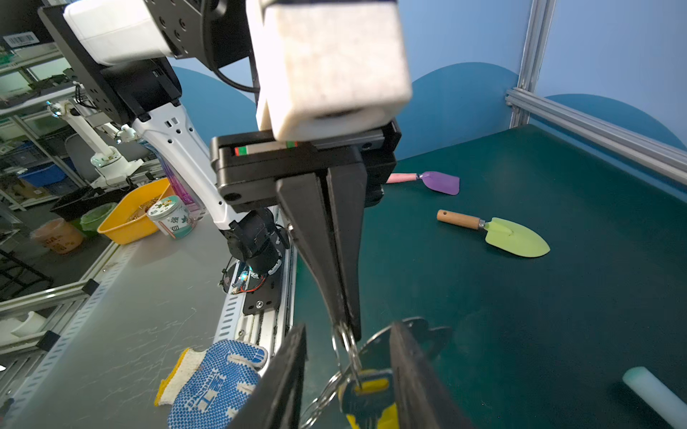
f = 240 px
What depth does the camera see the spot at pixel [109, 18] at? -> Depth: 22.0 cm.
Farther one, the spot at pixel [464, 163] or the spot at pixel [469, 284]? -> Farther: the spot at pixel [464, 163]
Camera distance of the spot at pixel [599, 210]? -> I'd estimate 44.9 cm.
